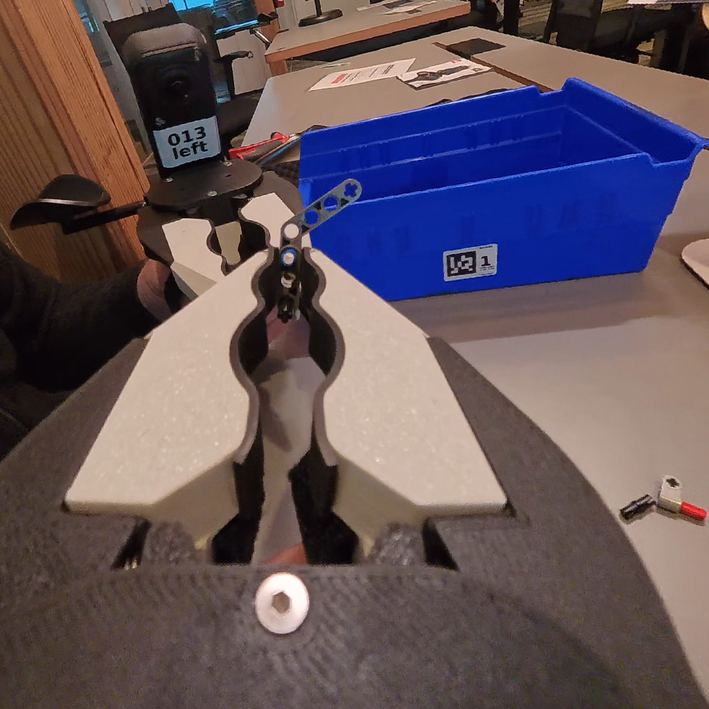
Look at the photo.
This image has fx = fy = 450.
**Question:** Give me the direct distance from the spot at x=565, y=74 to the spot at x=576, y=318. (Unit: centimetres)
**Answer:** 76.0 centimetres

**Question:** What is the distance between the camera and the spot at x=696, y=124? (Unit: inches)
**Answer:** 22.5 inches

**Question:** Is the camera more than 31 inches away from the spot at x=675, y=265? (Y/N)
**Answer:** N

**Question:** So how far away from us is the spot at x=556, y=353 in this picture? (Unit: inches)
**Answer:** 13.0 inches

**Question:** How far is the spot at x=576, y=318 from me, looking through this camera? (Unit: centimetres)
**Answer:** 35.3 centimetres

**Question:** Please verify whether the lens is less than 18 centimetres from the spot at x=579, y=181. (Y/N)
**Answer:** N

